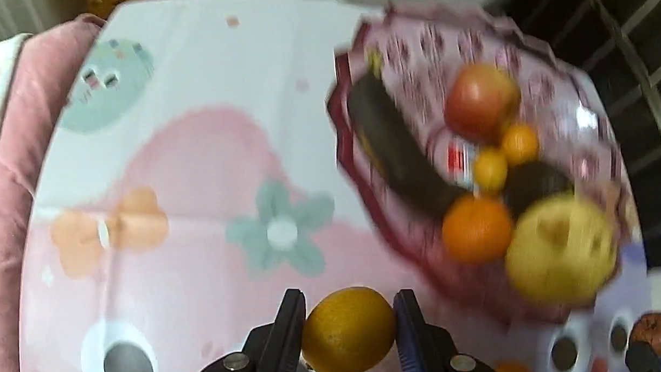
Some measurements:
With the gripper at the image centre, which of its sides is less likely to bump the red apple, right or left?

left

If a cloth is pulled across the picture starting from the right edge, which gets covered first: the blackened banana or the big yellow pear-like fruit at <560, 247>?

the big yellow pear-like fruit

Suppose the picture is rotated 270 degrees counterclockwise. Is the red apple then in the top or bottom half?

bottom

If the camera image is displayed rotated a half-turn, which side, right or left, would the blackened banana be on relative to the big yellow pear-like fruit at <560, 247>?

right

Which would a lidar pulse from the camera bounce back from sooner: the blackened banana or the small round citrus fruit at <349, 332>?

the small round citrus fruit

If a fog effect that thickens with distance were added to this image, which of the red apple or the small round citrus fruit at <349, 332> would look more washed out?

the red apple

